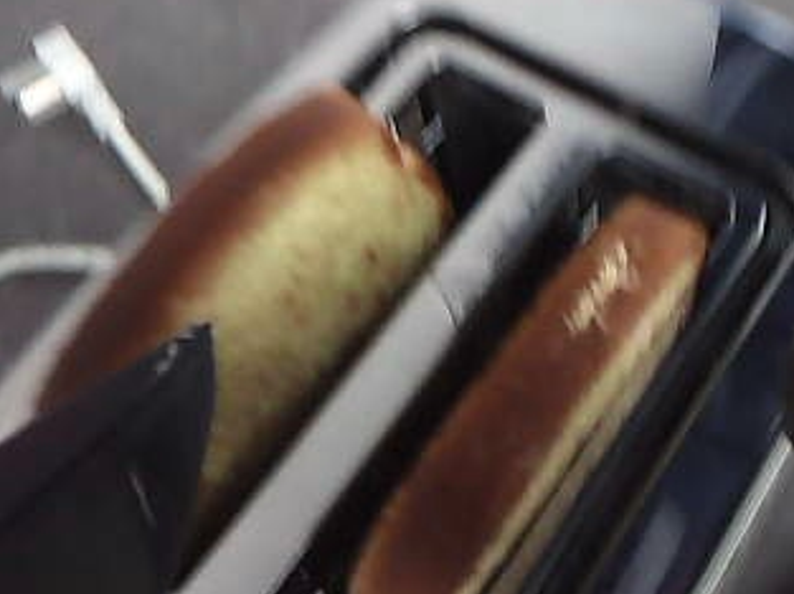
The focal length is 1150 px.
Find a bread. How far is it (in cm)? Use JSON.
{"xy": [523, 432], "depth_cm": 22.8}
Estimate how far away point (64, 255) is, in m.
0.501
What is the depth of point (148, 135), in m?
0.533
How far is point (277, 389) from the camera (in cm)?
26.8
